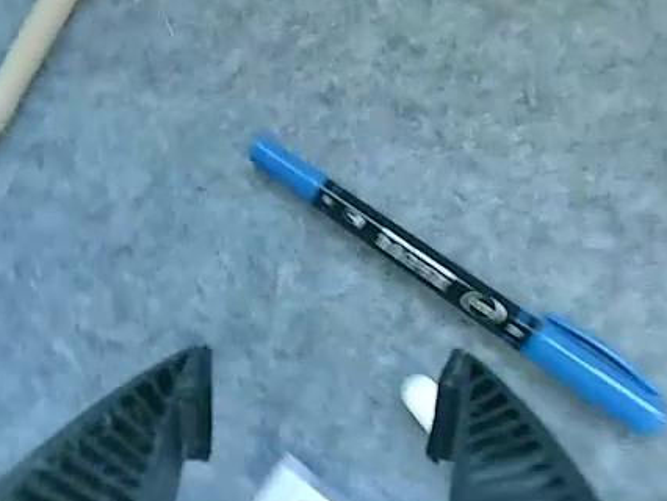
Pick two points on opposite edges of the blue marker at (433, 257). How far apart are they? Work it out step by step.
Real size ≈ 14.2 cm
Endpoints: (265, 137), (666, 423)
Size in pixels = √((666 − 265)² + (423 − 137)²) = 493 px
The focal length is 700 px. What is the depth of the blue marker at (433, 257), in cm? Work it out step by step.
Distance = focal length × real size ÷ size in pixels = 700 × 14.2 ÷ 493 = 20.2 cm
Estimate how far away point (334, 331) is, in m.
0.221
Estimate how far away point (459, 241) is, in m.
0.219
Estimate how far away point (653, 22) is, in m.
0.220
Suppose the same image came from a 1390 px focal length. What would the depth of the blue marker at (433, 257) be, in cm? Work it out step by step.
Distance = focal length × real size ÷ size in pixels = 1390 × 14.2 ÷ 493 = 40.0 cm
